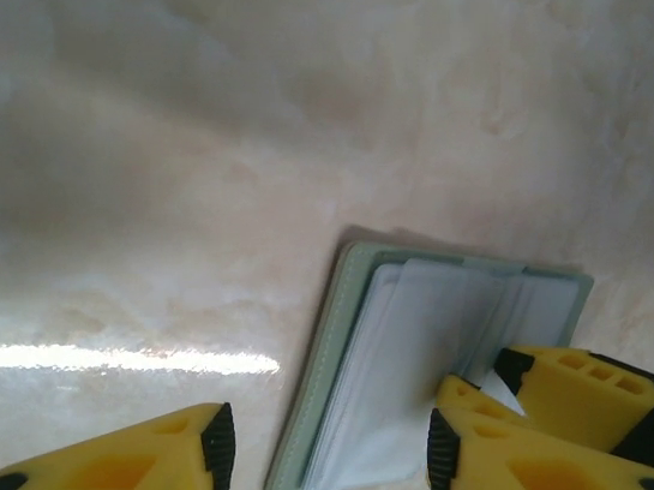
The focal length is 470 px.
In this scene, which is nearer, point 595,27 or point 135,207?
point 135,207

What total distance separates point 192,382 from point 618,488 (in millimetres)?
111

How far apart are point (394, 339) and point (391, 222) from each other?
0.04m

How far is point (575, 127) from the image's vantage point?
19.4 cm

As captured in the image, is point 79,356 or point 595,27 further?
point 595,27

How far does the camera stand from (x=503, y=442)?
0.07 meters

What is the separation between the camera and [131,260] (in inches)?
4.64

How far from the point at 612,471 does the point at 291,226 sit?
0.10 m

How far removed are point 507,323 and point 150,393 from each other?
0.486ft

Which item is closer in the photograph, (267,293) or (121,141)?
(121,141)

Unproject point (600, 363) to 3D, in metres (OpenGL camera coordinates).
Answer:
(0.115, -0.050, -0.196)

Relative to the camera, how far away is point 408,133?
0.491 feet

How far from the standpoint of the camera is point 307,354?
0.16m

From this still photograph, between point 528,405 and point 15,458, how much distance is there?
0.627 feet

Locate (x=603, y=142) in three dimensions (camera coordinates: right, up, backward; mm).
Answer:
(122, 45, -208)

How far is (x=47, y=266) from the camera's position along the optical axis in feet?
0.35

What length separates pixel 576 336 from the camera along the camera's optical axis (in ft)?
0.85

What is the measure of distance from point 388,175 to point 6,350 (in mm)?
114

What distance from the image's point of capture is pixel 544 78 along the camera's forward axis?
0.571 ft

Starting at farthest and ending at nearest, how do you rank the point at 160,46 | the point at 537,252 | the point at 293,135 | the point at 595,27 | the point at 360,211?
the point at 537,252, the point at 595,27, the point at 360,211, the point at 293,135, the point at 160,46

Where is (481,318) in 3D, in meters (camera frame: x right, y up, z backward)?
(0.064, -0.031, -0.194)

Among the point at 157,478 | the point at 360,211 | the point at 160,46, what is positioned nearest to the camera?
the point at 157,478

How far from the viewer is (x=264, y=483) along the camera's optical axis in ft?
0.56
